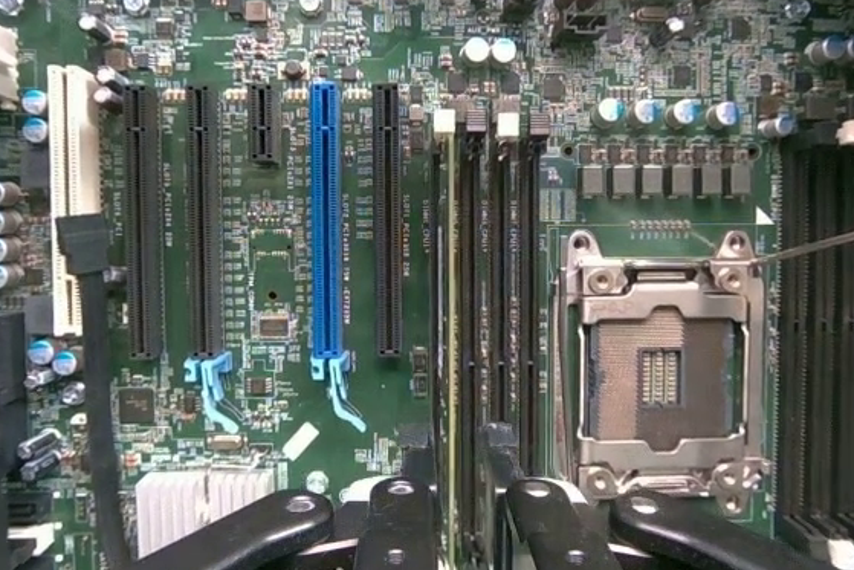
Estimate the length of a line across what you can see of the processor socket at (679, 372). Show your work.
True size ≈ 7.1 cm
Endpoints: (567, 372), (763, 372)
Size in the image = 763 − 567 = 196 px
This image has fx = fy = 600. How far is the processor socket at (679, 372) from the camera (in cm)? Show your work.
Depth = focal length × true size / size in the image = 600 × 7.1 / 196 = 21.7 cm
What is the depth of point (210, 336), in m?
0.198
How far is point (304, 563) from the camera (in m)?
0.090
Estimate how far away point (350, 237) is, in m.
0.209
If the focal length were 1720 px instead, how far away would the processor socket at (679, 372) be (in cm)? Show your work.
Depth = focal length × true size / size in the image = 1720 × 7.1 / 196 = 62.3 cm
